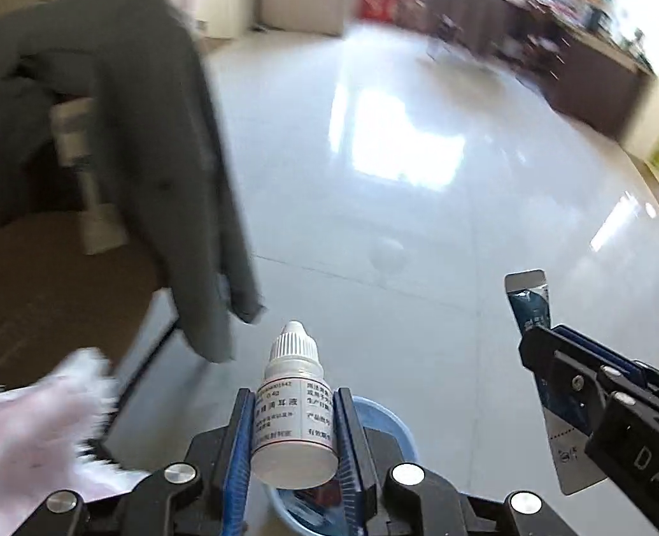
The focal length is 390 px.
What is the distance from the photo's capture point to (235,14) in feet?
8.040

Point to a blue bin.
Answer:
(374, 419)

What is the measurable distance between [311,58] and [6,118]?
7.423ft

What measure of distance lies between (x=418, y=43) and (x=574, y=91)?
1.412 metres

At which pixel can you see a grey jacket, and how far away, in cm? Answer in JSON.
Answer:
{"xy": [119, 151], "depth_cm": 45.1}

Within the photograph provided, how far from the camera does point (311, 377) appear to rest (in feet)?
0.371

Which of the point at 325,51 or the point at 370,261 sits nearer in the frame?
the point at 370,261

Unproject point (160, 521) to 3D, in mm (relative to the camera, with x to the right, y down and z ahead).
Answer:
(-29, 45, 54)

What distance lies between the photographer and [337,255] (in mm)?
1195

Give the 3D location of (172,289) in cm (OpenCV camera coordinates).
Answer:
(-24.8, 3.1, 58.9)

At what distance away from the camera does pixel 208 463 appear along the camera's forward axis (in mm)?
77

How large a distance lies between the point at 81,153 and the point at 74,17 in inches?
8.27

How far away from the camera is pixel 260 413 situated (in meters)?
0.105

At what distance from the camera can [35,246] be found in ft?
1.801

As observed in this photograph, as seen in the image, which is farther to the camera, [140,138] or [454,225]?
[454,225]

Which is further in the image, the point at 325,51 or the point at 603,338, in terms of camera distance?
the point at 325,51

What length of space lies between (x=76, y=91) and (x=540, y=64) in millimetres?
3690

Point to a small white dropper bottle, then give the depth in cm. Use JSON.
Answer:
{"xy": [293, 419], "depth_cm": 10.0}

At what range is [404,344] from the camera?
101.2 centimetres

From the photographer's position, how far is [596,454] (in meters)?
0.074
